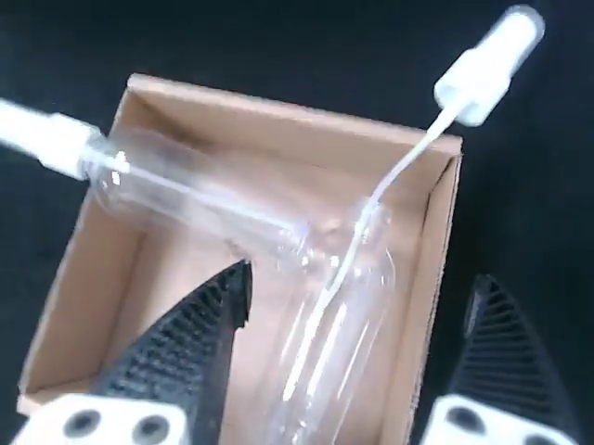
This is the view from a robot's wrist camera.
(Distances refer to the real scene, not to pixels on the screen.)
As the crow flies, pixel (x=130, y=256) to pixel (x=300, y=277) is 9 centimeters.
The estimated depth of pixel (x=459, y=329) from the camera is 20 centimeters.
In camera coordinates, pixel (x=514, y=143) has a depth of 21 centimeters.
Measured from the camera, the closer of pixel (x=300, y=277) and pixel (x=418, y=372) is pixel (x=418, y=372).
